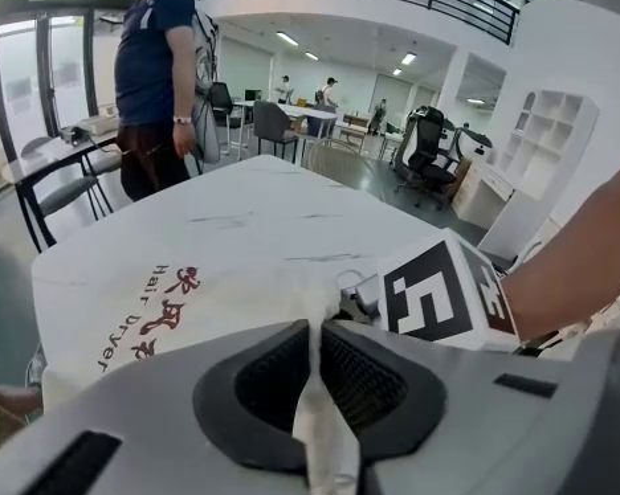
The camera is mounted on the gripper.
<question>Compare the spot at pixel (163, 80) with the spot at pixel (415, 166): which one is closer to the camera?</question>
<answer>The spot at pixel (163, 80).</answer>
<question>Okay, the spot at pixel (216, 135) versus the spot at pixel (455, 82): which one's closer to the camera?</question>
<answer>The spot at pixel (216, 135).</answer>
<question>Is the spot at pixel (286, 123) or is the spot at pixel (211, 156) the farther one from the camera?</question>
<answer>The spot at pixel (286, 123).</answer>
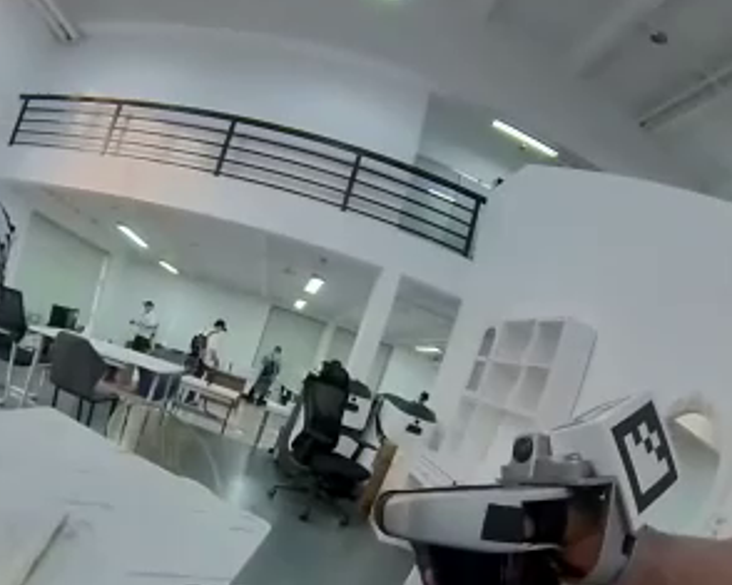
<question>Compare the spot at pixel (237, 317) with the spot at pixel (16, 402): which one is closer to the camera?</question>
<answer>The spot at pixel (16, 402).</answer>
<question>Okay, the spot at pixel (143, 212) versus the spot at pixel (504, 548): which one's closer to the camera?</question>
<answer>The spot at pixel (504, 548).</answer>
<question>Is the spot at pixel (63, 496) or is the spot at pixel (464, 359) the farther one from the camera?</question>
<answer>The spot at pixel (464, 359).</answer>
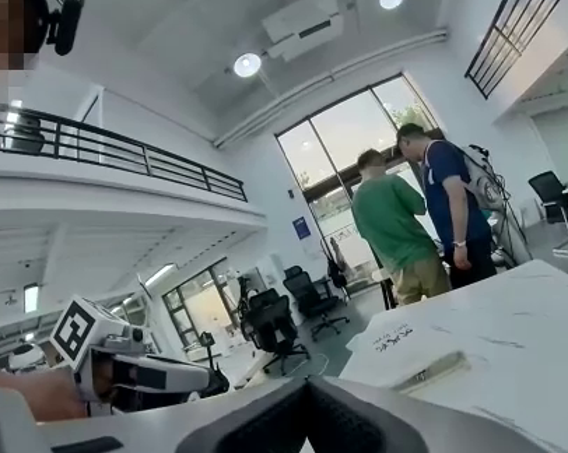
<question>Compare the spot at pixel (462, 320) with the spot at pixel (256, 129): which one is closer to the camera?</question>
<answer>The spot at pixel (462, 320).</answer>
<question>Okay, the spot at pixel (144, 167) versus the spot at pixel (452, 190): which one's closer to the camera?</question>
<answer>The spot at pixel (452, 190).</answer>
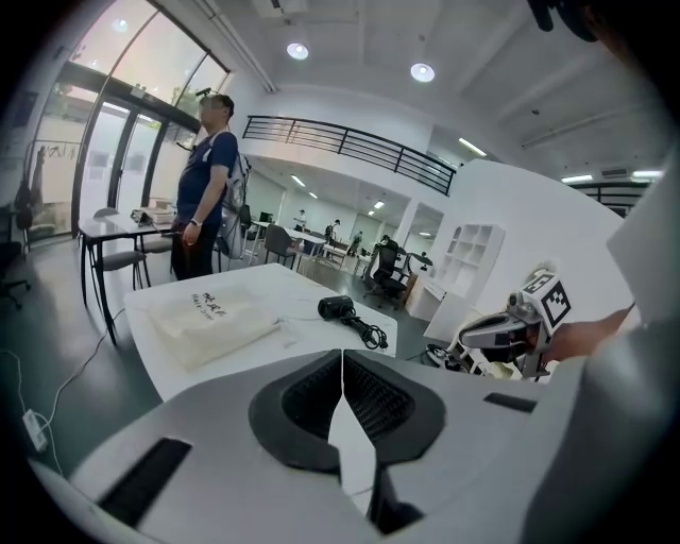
<question>Compare the spot at pixel (478, 227) with the spot at pixel (322, 295): which one is closer to the camera?</question>
<answer>The spot at pixel (322, 295).</answer>
<question>Okay, the spot at pixel (415, 150) versus the spot at pixel (427, 307): which one's closer to the camera?</question>
<answer>The spot at pixel (427, 307).</answer>
